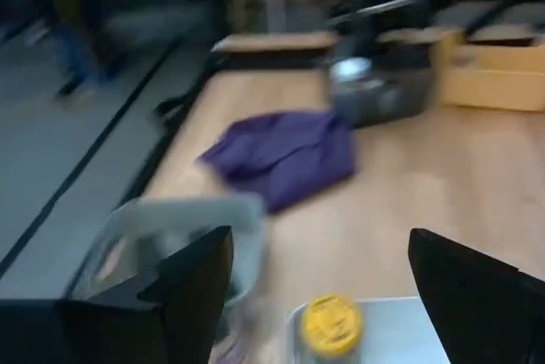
According to the wrist camera, the yellow-capped jar at <329, 322> sits relative to the claw's center line at 14.1cm down.
Aligning the TCP with the yellow-capped jar at <329, 322> requires a shift to the right.
The lateral shift required before the jaws line up with the crumpled purple cloth at <287, 152> is 0.6cm to the left.
The crumpled purple cloth at <287, 152> appears at a camera distance of 54.8cm.
